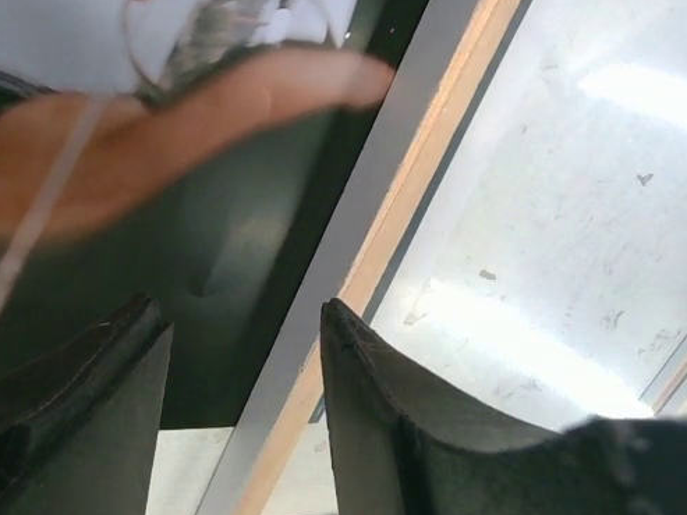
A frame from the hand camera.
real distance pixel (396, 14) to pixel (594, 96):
109mm.
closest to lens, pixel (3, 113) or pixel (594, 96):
Pixel (3, 113).
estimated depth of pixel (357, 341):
111mm.
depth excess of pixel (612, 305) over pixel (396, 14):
169mm.
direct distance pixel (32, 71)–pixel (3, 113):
13mm.
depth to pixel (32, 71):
140mm.
